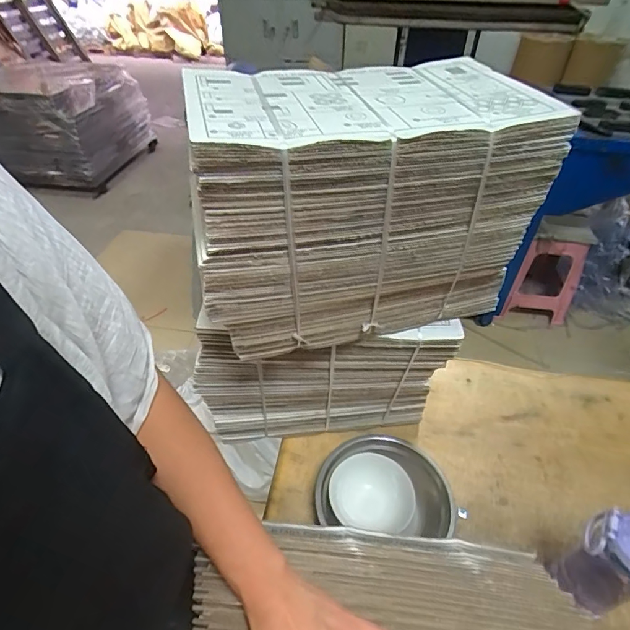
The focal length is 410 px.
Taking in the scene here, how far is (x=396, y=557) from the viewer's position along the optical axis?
433mm

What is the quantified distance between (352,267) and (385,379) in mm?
268

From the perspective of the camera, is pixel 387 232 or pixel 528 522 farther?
pixel 528 522

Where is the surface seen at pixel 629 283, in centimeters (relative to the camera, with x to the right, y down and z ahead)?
(176.1, -17.5, 230.2)

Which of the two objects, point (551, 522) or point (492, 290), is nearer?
point (492, 290)

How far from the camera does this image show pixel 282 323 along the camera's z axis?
0.502 meters

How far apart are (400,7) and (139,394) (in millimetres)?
1442

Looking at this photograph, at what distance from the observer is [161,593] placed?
11.17 inches

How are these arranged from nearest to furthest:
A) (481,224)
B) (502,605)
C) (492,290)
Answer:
(502,605) < (481,224) < (492,290)

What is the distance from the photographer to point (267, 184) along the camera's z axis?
0.381m

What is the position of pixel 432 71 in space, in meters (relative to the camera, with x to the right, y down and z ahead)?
(0.153, -0.317, 0.535)

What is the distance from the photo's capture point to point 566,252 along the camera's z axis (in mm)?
1923

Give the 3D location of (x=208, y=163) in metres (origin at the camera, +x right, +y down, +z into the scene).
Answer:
(-0.091, -0.131, 0.354)

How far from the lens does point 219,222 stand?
0.393 metres

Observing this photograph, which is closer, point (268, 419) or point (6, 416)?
point (6, 416)

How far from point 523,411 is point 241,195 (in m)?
0.735

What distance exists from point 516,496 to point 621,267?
2.172 m

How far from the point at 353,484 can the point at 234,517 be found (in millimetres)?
382

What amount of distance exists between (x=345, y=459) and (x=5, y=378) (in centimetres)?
59.7

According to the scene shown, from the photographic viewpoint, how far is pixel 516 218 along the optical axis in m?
0.488

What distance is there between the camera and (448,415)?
825 mm

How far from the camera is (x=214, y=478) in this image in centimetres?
38.2

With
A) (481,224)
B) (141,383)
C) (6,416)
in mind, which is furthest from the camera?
(481,224)
